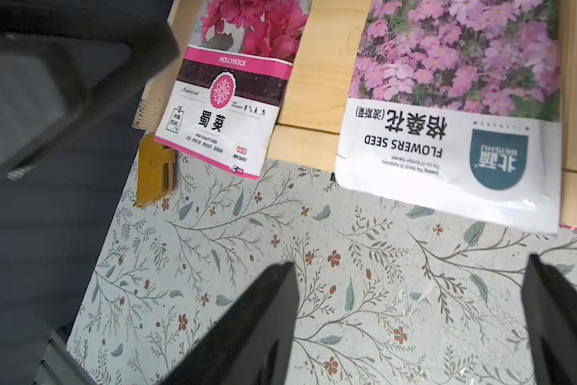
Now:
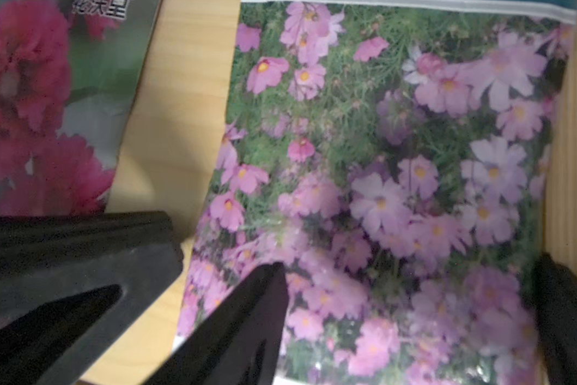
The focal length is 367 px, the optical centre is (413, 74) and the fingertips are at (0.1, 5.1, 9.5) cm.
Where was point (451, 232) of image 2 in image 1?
[508, 11]
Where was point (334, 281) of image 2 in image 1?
[440, 51]
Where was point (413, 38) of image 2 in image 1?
out of view
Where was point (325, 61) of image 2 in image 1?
out of view
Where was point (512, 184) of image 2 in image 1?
out of view
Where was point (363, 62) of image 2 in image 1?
out of view
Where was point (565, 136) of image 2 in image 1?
out of view
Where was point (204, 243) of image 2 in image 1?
[364, 49]
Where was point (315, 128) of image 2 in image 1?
out of view
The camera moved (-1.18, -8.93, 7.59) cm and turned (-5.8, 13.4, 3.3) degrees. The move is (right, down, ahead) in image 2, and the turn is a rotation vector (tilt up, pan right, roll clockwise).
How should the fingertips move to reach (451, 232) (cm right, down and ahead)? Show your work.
Same point in image 1: (508, 11)
Lens distortion: small
Without the rotation = (508, 11) rotated by (5.8, -13.4, -3.3) degrees = (416, -29)
Parallax in y = -29 - 232 = -261 px
Pixels from centre = -29 - 74 = -103 px
Depth = (focal length * move down - pixels from centre * move ahead) / parallax = (367 * (-8.93) - (-103) * 7.59) / (-261) = (-3277.31 - (-781.77)) / (-261) = -2495.54 / (-261) = 9.6 cm
Right of the camera ≈ 1.0 cm
Down from the camera ≈ 3.8 cm
From the fingertips = (right, down, depth) - fingertips = (1.0, 3.8, 9.6) - (0.1, 5.1, 9.5) = (0.9, -1.3, 0.1) cm
Between the fingers? maybe
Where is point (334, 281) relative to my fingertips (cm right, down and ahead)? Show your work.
Same point in image 1: (440, 51)
Lens distortion: small
Without the rotation = (440, 51) rotated by (5.8, -13.4, -3.3) degrees = (351, 14)
Parallax in y = 14 - 281 = -267 px
Pixels from centre = 14 - 74 = -60 px
Depth = (focal length * move down - pixels from centre * move ahead) / parallax = (367 * (-8.93) - (-60) * 7.59) / (-267) = (-3277.31 - (-455.4)) / (-267) = -2821.91 / (-267) = 10.6 cm
Right of the camera ≈ -2.3 cm
Down from the camera ≈ 5.6 cm
From the fingertips = (right, down, depth) - fingertips = (-2.3, 5.6, 10.6) - (0.1, 5.1, 9.5) = (-2.4, 0.5, 1.1) cm
Between the fingers? maybe
